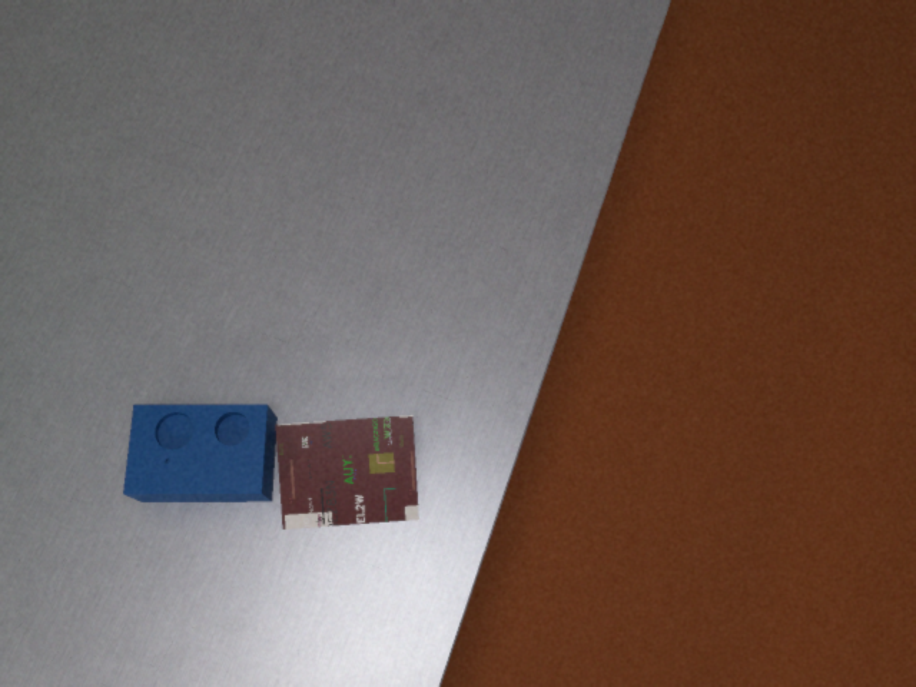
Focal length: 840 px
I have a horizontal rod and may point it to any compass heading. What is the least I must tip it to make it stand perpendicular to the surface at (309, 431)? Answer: 70 degrees.
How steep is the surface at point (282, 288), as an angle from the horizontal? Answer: 0 degrees.
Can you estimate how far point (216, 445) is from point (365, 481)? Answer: 6in.
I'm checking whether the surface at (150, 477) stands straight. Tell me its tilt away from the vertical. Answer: 90 degrees.
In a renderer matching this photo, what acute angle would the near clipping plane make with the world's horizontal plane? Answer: 19 degrees.
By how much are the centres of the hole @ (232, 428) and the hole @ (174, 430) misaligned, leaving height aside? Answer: 2in.
